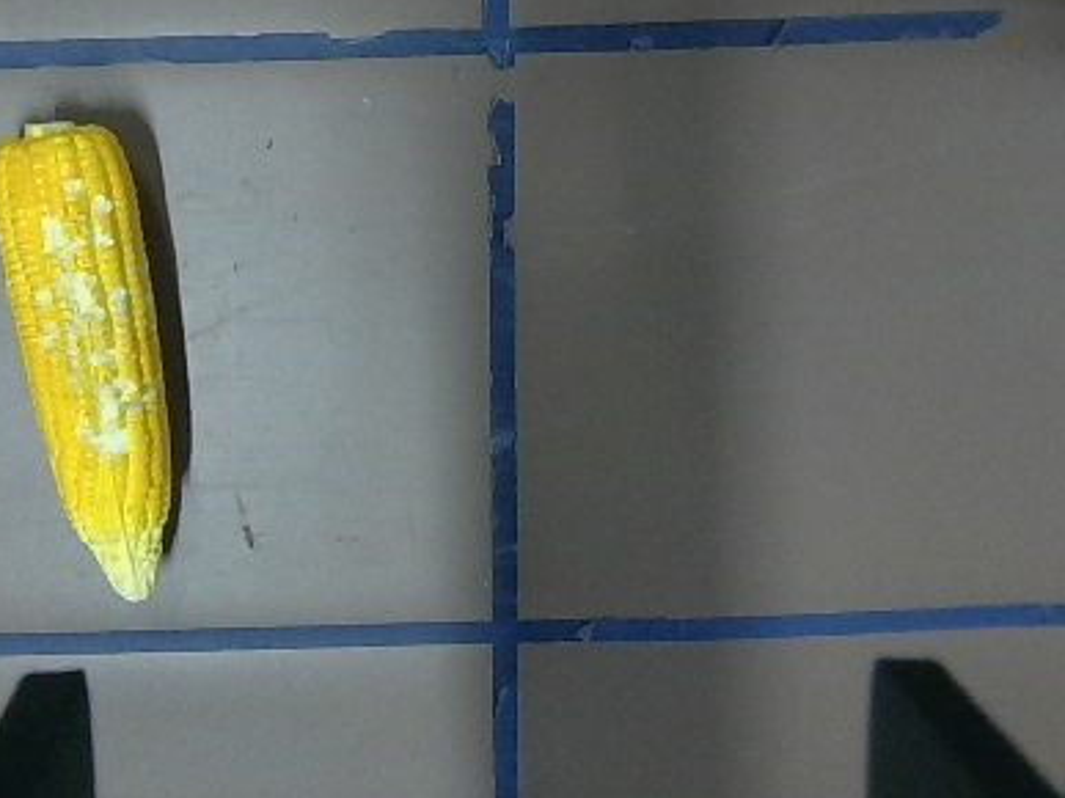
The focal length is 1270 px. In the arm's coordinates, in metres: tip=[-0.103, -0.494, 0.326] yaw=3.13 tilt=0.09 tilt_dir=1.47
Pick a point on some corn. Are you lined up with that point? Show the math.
Corn: pixel (67, 221)
Going straight down, the gripper lands at: (410, 218)
Offset right in the image ≈ -0.122 m
Offset up in the image ≈ 0.007 m
Image right, in the arm's axes = (cos(yaw), sin(yaw)) = (cos(3.13), sin(3.13)) = (-1.000, 0.012)
Image up, in the arm's axes = (-sin(yaw), cos(yaw)) = (-0.012, -1.000)
Move = offset right × image right + offset up × image up = -0.122 × (-1.000, 0.012) + 0.007 × (-0.012, -1.000) = (0.122, -0.008) m
Goal = tip + move = (-0.103, -0.494) + (0.122, -0.008) = (0.019, -0.502) m
Distance to move = √(0.122² + (-0.008)²) = 0.122 m
Lined up (within 0.02 m)? 0.122 ≥ 0.02, so no
